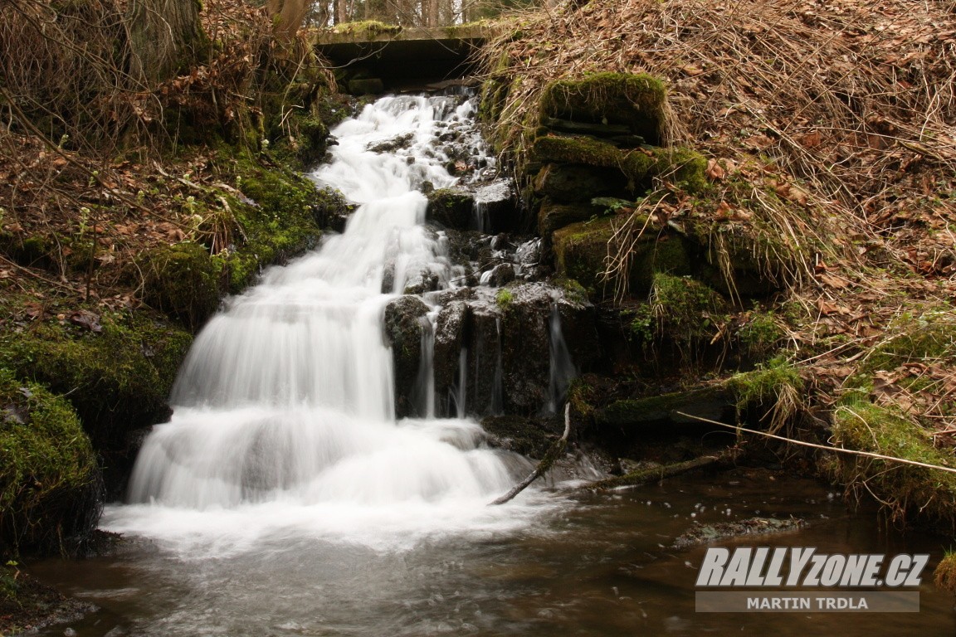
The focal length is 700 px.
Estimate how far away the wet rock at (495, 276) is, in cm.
755.1
